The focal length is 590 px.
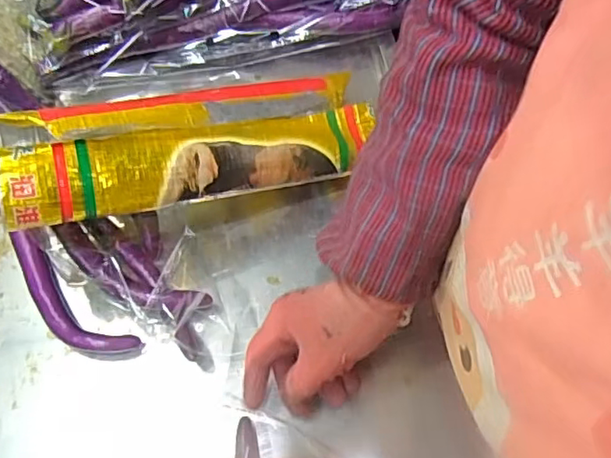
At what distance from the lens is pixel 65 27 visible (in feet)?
1.933

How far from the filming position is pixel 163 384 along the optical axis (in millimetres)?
533

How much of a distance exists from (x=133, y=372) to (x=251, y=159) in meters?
0.225

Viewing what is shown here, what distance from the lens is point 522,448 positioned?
30.0cm

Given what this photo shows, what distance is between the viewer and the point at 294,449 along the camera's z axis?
48.4cm

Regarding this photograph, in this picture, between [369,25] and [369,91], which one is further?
[369,91]

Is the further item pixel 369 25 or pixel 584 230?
pixel 369 25

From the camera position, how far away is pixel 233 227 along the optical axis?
56.0 centimetres

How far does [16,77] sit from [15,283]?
205 mm

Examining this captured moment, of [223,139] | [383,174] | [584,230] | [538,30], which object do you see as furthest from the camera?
[223,139]

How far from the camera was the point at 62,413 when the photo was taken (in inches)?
19.78

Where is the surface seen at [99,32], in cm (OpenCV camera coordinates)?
(-21.2, -20.3, 59.8)

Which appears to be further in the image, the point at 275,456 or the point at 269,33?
the point at 269,33

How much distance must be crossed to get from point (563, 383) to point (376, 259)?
0.537ft

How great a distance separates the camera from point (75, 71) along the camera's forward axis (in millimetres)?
614

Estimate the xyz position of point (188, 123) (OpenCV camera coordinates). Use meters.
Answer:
(-0.097, -0.088, 0.484)

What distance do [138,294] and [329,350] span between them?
0.610 feet

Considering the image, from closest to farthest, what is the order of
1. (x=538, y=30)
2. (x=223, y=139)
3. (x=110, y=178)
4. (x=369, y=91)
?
1. (x=538, y=30)
2. (x=110, y=178)
3. (x=223, y=139)
4. (x=369, y=91)

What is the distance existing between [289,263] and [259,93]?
0.529 ft

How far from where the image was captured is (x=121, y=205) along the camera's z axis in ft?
1.492

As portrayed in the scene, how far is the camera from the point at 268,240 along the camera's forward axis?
0.560 m

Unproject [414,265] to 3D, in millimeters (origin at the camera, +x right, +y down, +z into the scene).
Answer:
(70, 24, 383)

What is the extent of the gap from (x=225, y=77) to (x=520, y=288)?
478 millimetres
